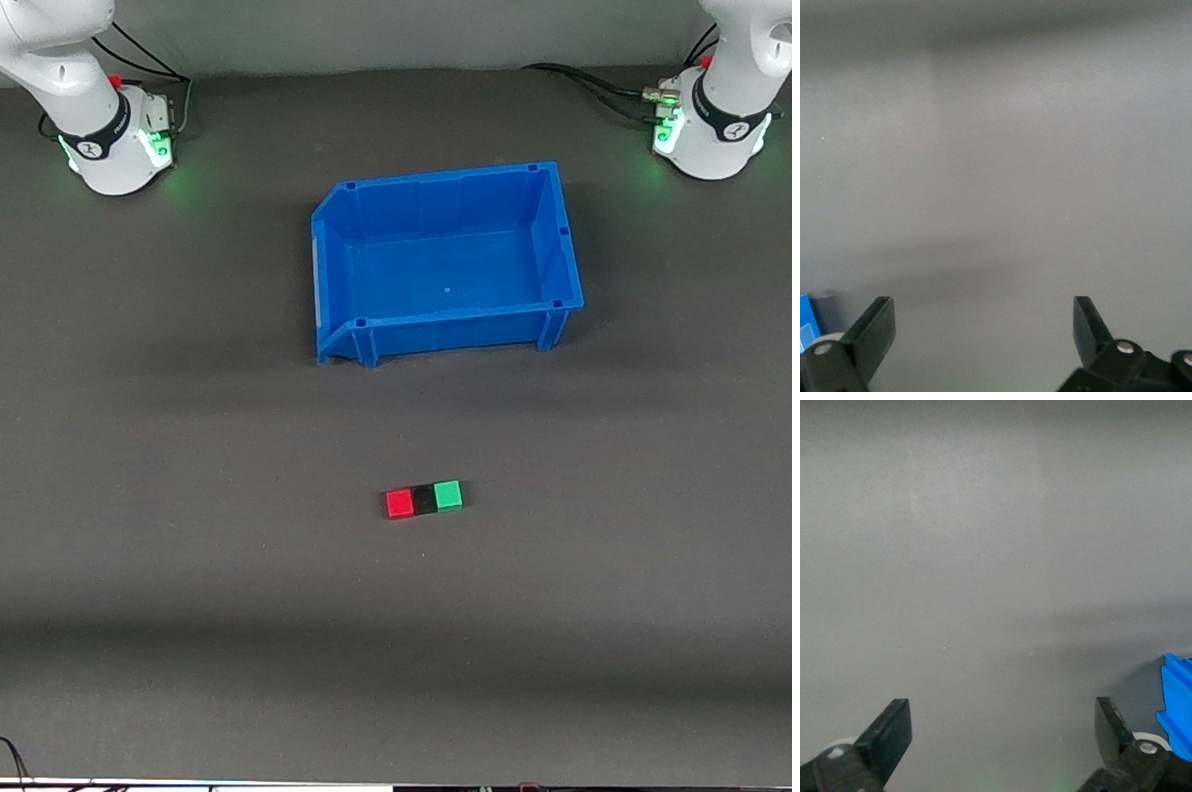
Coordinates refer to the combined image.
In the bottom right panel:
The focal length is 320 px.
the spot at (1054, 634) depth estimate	56.8 cm
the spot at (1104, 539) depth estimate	53.0 cm
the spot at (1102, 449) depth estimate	50.3 cm
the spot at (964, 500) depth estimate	53.6 cm
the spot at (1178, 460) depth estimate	49.7 cm
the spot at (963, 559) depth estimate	55.5 cm
